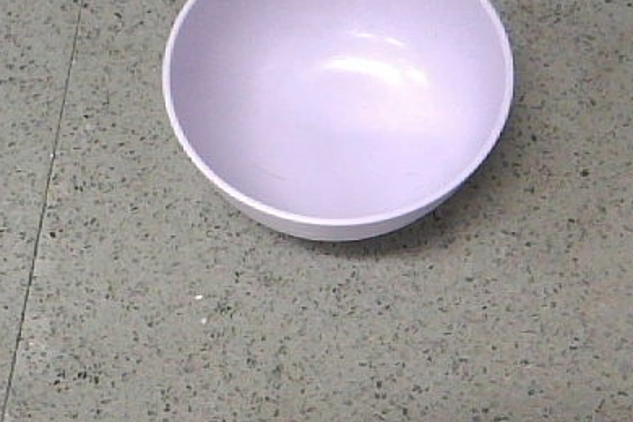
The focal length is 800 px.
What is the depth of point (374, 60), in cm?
35.8
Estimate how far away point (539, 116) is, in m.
0.368
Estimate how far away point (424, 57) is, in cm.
34.8
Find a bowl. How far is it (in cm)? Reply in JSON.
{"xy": [338, 90], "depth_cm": 36.1}
